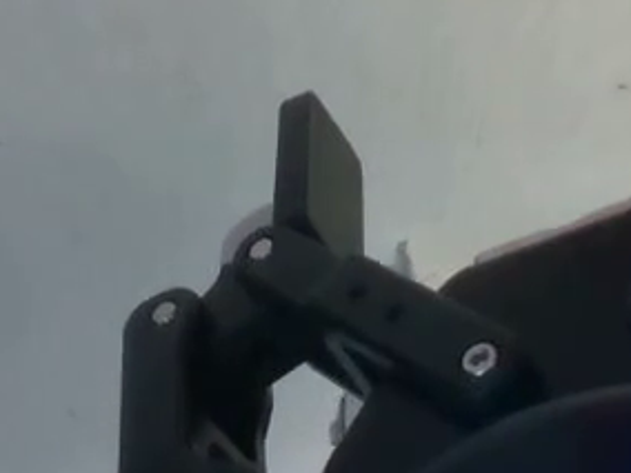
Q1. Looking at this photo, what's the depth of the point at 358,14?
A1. 45.0 cm

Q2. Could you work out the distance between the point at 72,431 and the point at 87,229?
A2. 10.5 cm

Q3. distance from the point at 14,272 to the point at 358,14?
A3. 16.5 cm

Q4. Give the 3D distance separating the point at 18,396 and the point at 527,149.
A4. 22.6 cm

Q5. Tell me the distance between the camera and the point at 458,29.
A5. 45.5 cm

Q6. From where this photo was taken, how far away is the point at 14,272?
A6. 51.1 cm

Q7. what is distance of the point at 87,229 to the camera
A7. 50.1 cm

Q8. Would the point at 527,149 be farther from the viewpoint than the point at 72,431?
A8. no

